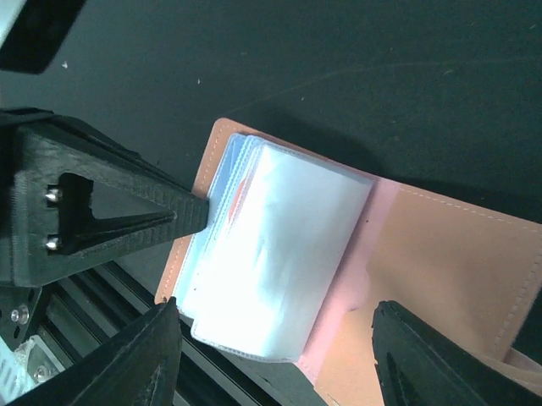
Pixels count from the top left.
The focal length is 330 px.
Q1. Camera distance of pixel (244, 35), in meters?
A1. Its depth is about 0.208 m.

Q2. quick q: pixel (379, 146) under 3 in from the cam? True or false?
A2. false

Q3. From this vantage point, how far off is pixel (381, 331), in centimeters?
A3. Approximately 9.1 cm.

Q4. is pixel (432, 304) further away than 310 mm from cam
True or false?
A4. false

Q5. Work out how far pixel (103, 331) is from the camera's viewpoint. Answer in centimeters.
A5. That's 23.8 cm.

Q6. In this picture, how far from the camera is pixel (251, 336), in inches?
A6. Approximately 5.7 in.

